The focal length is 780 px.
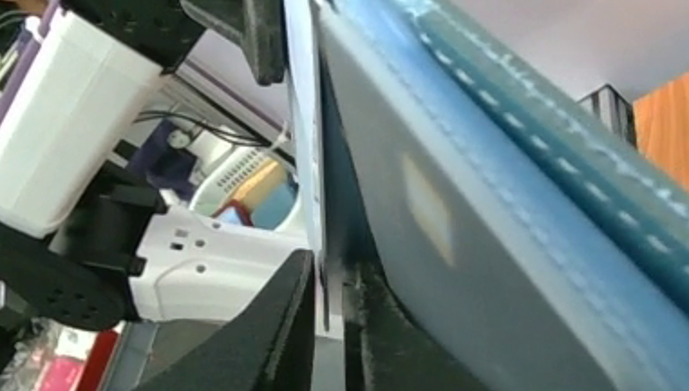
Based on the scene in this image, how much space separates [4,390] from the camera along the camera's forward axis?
3.769 m

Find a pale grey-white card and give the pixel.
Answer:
(315, 189)

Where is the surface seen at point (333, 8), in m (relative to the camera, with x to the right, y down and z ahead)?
(-0.001, -0.023, 0.095)

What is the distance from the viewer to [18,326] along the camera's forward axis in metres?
4.408

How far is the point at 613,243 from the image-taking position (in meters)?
0.076

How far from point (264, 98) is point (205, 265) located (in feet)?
1.170

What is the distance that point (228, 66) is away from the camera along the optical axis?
2.581 feet

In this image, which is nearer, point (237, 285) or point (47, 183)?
point (47, 183)

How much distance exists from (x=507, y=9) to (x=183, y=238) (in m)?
0.368

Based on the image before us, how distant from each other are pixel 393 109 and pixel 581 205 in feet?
0.080

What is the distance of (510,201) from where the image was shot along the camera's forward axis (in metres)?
0.078

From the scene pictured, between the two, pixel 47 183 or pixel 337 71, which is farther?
pixel 47 183

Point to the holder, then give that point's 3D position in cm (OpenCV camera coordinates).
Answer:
(547, 225), at (2.0, 0.3, 7.8)

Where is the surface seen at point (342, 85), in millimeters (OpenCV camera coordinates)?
(0, -14, 99)

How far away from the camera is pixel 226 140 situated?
82.3cm

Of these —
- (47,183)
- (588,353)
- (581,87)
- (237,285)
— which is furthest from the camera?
(581,87)

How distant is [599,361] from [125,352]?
12.908ft

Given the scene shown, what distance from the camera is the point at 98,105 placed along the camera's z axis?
1.283 ft

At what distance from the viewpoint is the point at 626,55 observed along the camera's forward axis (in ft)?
2.286
